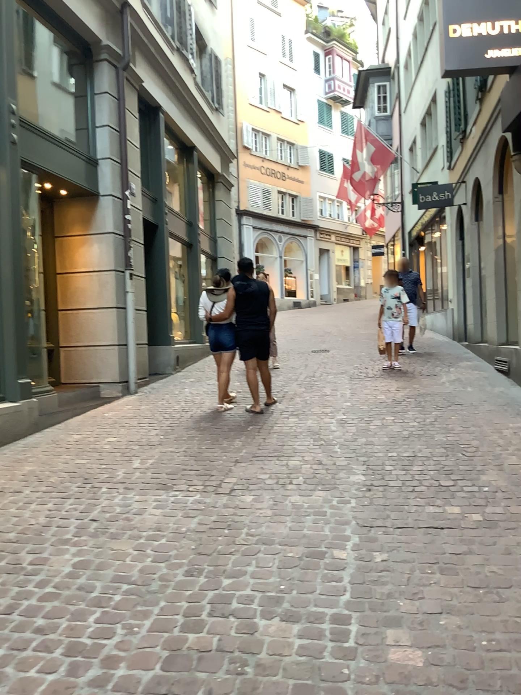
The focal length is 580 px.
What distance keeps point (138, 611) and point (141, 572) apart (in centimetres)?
33

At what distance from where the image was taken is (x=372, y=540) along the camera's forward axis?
2.92 meters

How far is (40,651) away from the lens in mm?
2143

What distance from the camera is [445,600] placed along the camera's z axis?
2.32 meters

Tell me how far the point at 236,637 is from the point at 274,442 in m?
2.74

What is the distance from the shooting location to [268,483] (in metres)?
3.88

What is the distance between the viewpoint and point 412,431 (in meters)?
4.92

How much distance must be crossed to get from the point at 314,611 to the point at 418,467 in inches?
76.6

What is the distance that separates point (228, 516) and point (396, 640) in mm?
1426

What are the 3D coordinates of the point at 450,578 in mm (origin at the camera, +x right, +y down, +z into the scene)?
(822, 1025, 2486)

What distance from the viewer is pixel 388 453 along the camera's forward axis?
439 centimetres

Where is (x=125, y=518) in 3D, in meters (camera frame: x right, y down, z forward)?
(-0.78, 1.04, 3.36)

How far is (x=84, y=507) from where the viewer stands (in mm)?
3555

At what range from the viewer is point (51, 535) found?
3.17 meters

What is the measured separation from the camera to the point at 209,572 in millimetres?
2660

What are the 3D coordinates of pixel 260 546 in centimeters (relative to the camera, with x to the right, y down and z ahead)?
(1, 104, 292)
